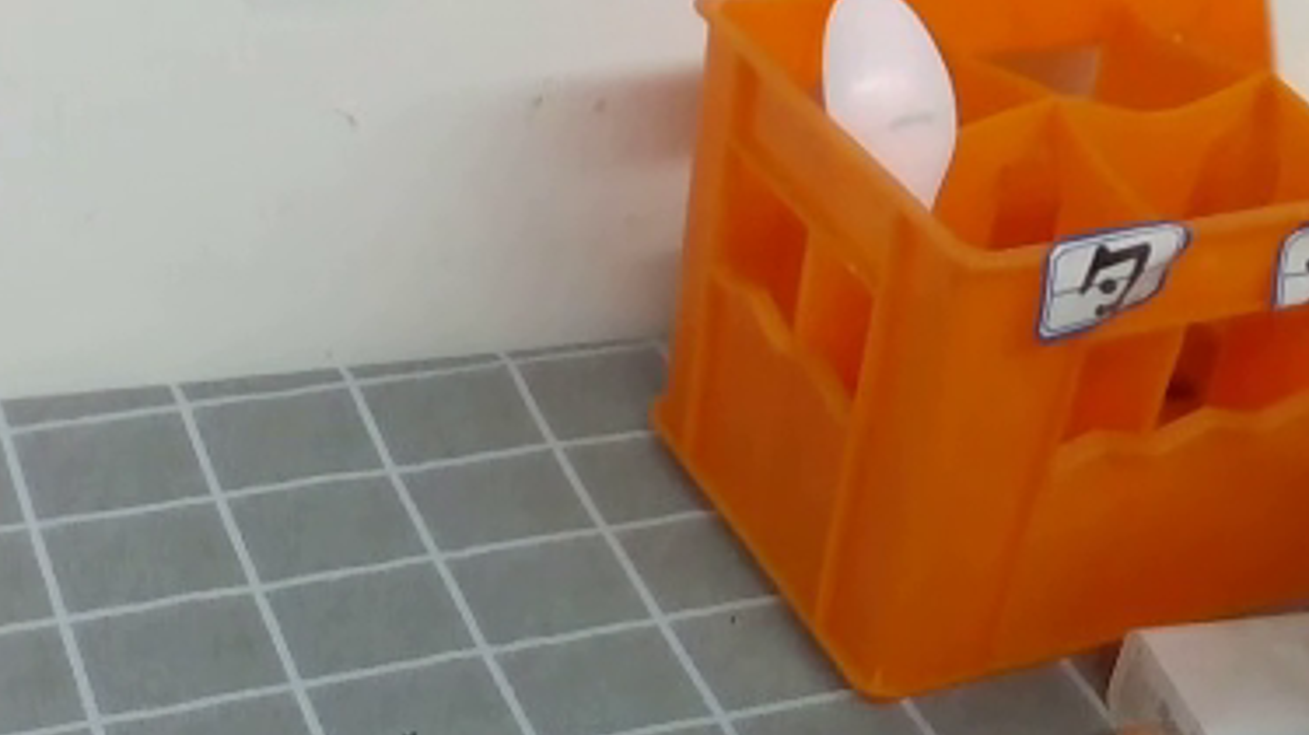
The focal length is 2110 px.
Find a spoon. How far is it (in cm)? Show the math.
Pixel: (894, 99)
Edge pixels: (829, 22), (955, 148)
Span in the image = √((955 - 829)² + (148 - 22)²) = 178 px
True span ≈ 4.6 cm
Distance from the camera = focal length × true span / span in the image = 2110 × 4.6 / 178 = 54.5 cm
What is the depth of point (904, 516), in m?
0.49
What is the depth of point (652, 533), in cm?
57.9
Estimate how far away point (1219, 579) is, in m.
0.55
